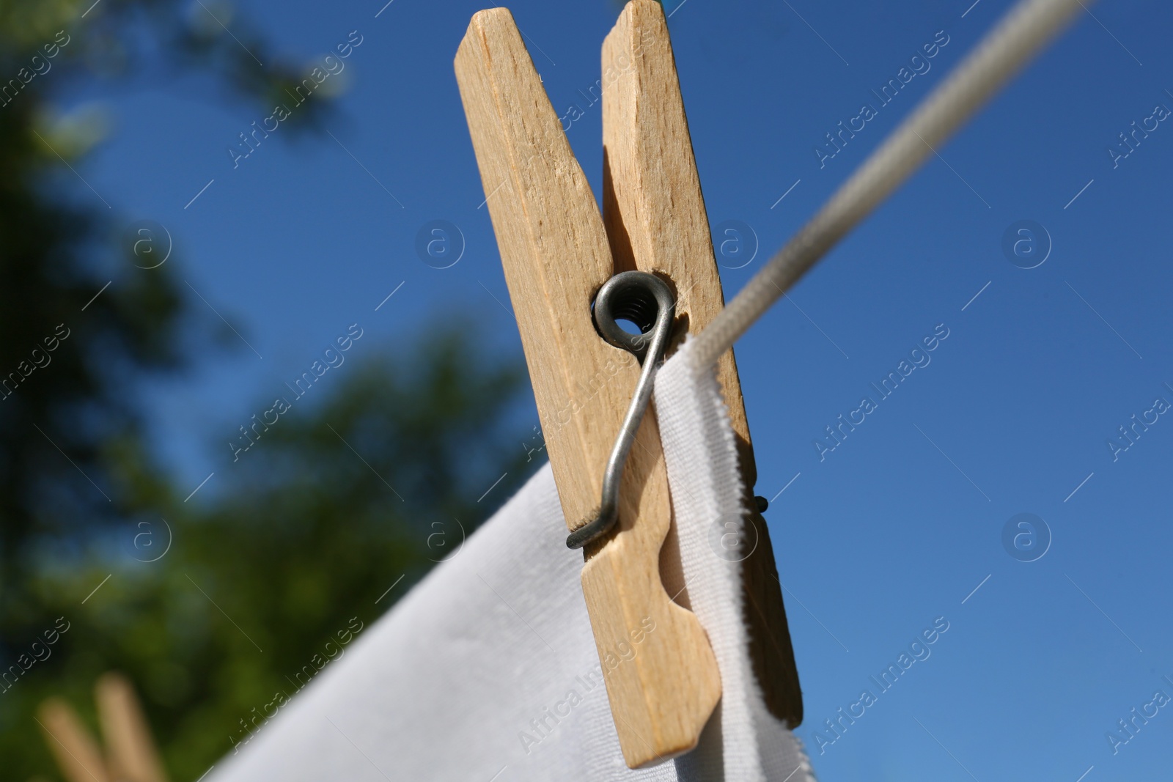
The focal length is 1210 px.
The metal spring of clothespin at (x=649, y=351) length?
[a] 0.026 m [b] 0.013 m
[a]

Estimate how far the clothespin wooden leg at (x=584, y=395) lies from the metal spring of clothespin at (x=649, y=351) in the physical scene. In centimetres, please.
0.8 cm

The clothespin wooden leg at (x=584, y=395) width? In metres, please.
0.010 m

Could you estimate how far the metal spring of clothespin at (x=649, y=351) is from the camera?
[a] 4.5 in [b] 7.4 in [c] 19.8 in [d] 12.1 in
[a]

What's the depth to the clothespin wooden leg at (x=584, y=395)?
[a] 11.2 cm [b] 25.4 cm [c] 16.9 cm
[a]

